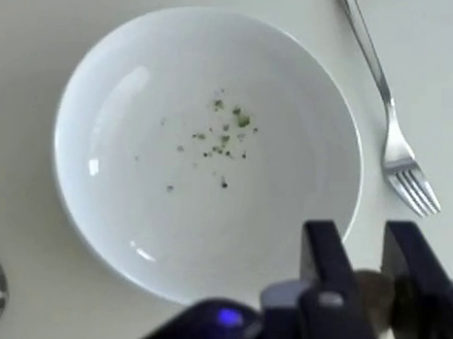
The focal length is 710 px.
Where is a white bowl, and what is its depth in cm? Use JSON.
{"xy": [208, 147], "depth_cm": 44.9}
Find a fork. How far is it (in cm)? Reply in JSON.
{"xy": [402, 171], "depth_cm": 48.9}
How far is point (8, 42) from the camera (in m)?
0.44
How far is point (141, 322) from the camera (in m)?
0.42
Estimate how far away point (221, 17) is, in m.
0.42
